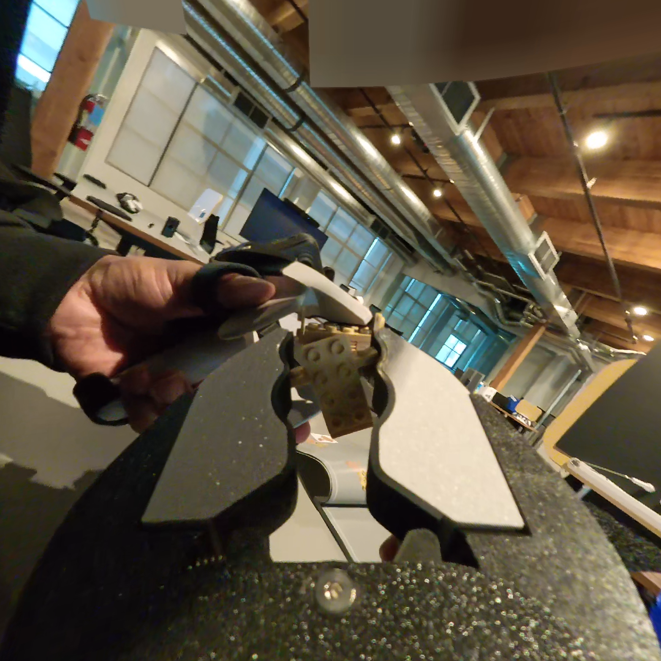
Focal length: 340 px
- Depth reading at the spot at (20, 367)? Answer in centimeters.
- about 28.5cm
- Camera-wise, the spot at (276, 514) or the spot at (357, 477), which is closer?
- the spot at (276, 514)
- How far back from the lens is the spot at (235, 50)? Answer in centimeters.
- about 456.1cm
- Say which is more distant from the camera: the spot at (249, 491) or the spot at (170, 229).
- the spot at (170, 229)
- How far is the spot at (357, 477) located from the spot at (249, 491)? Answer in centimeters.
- about 31.7cm
